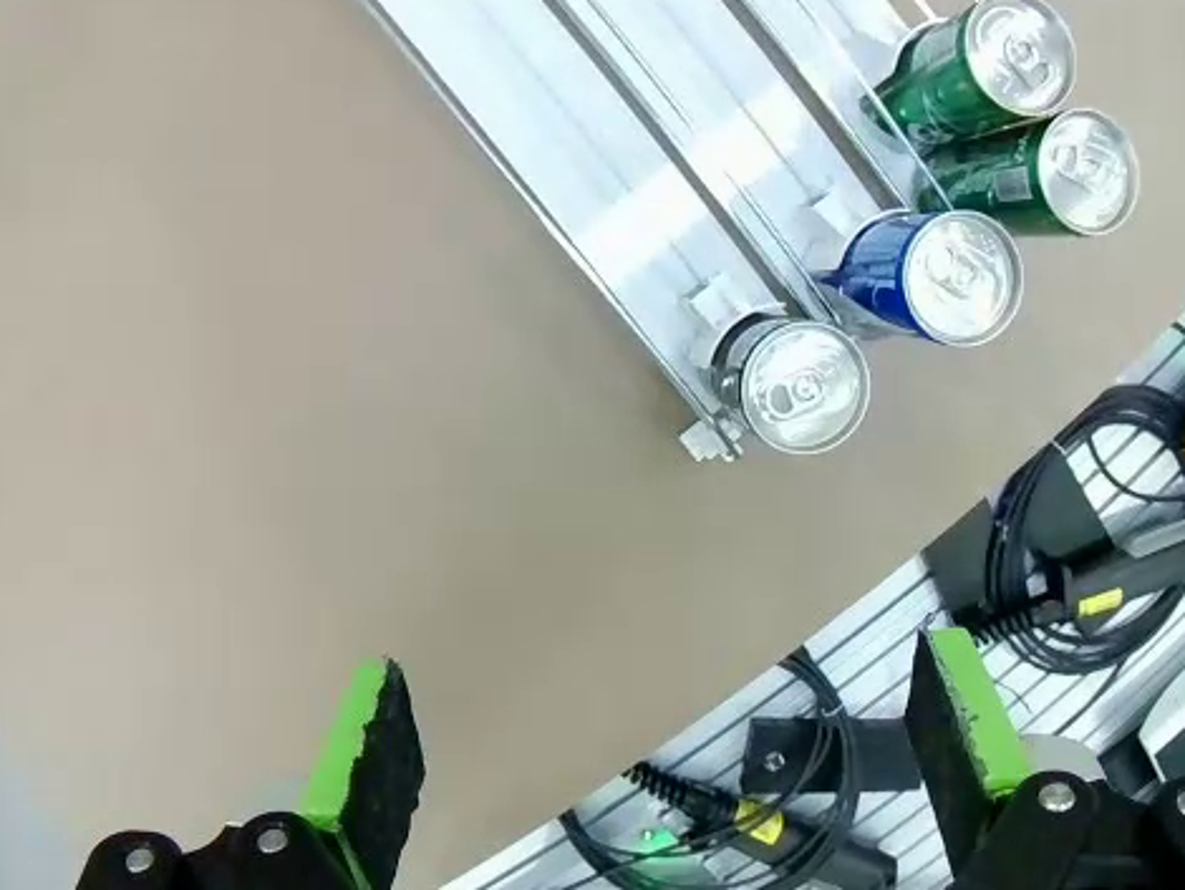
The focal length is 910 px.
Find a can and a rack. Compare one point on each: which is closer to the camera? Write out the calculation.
Can: at (936, 278), depth ~ 32.4 cm
Rack: at (656, 39), depth ~ 43.7 cm
Comparison: 32.4 < 43.7
Closer: can
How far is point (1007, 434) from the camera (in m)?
0.484
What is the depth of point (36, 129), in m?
0.431
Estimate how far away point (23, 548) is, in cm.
47.0
